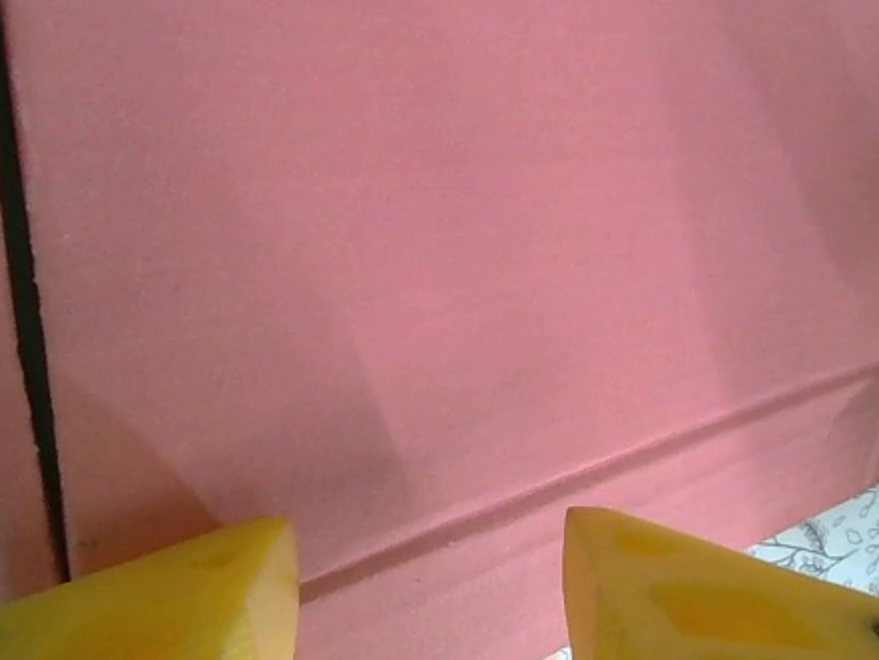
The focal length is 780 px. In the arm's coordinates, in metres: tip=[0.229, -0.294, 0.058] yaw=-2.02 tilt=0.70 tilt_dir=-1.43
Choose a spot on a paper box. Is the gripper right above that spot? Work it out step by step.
Paper box: at (445, 144)
Spot straight below the gripper: (355, 504)
Error right in the picture ≈ 0.017 m
Error up in the picture ≈ 0.050 m
Picture right, in the arm's axes = (cos(yaw), sin(yaw)) = (cos(-2.02), sin(-2.02)) = (-0.434, -0.901)
Picture up, in the arm's axes = (-sin(yaw), cos(yaw)) = (0.901, -0.434)
Move = error right × picture right + error up × picture up = 0.017 × (-0.434, -0.901) + 0.050 × (0.901, -0.434) = (0.038, -0.037) m
Goal = tip + move = (0.229, -0.294) + (0.038, -0.037) = (0.267, -0.331) m
Length of the move = √(0.038² + (-0.037)²) = 0.053 m
Lined up (within 0.02 m)? 0.053 ≥ 0.02, so no
